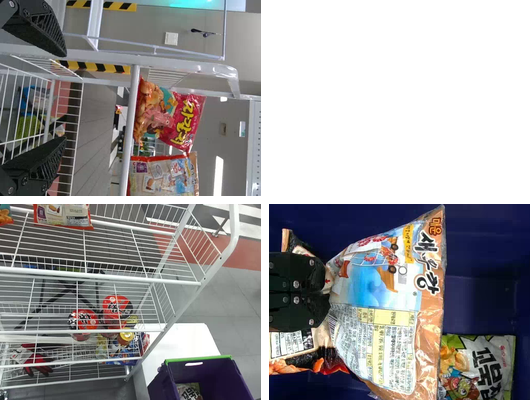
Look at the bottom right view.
Measured from the camera, the spot at (499, 278) is 26 cm away.
The 3D distance between the spot at (499, 278) and the spot at (461, 311) comes to 7 cm.
The depth of the spot at (450, 315) is 26 cm.
